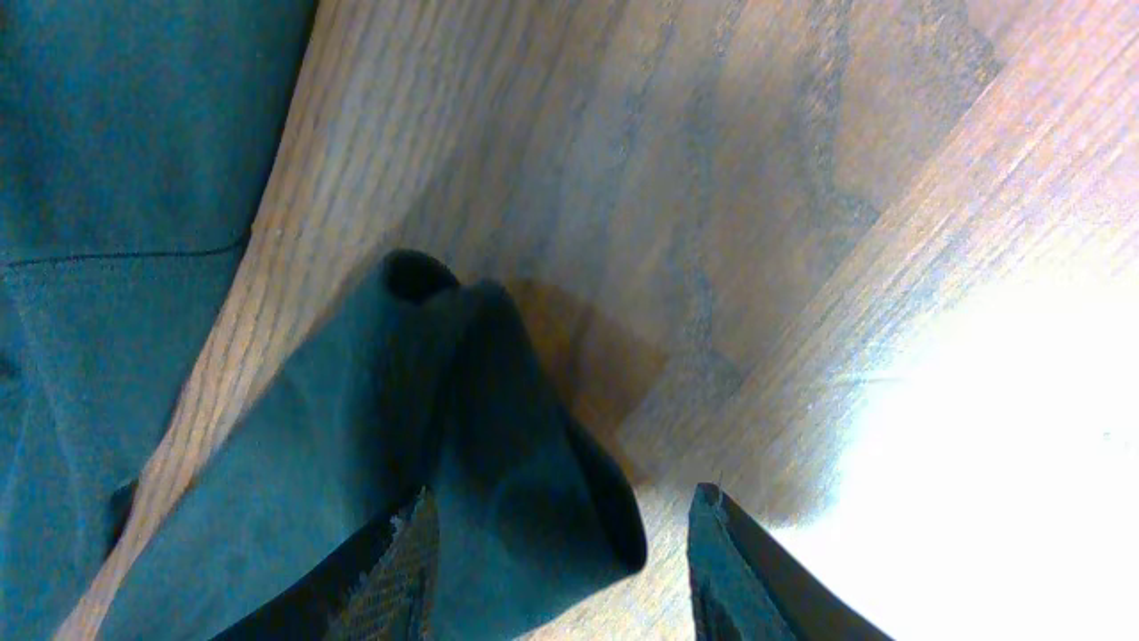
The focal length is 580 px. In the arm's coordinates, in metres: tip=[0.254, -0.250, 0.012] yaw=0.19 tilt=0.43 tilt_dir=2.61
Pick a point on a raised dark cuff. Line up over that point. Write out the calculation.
Raised dark cuff: at (508, 446)
Going straight down, the gripper lands at: (589, 492)
Offset right in the image ~ -0.017 m
Offset up in the image ~ 0.006 m
Image right, in the arm's axes = (cos(yaw), sin(yaw)) = (cos(0.19), sin(0.19)) = (0.982, 0.189)
Image up, in the arm's axes = (-sin(yaw), cos(yaw)) = (-0.189, 0.982)
Move = offset right * image right + offset up * image up = -0.017 * (0.982, 0.189) + 0.006 * (-0.189, 0.982) = (-0.018, 0.003) m
Goal = tip + move = (0.254, -0.250) + (-0.018, 0.003) = (0.236, -0.247) m
Distance to move = sqrt((-0.018)**2 + 0.003**2) = 0.018 m
Already lined up (within 0.02 m)? 0.018 < 0.02, so yes
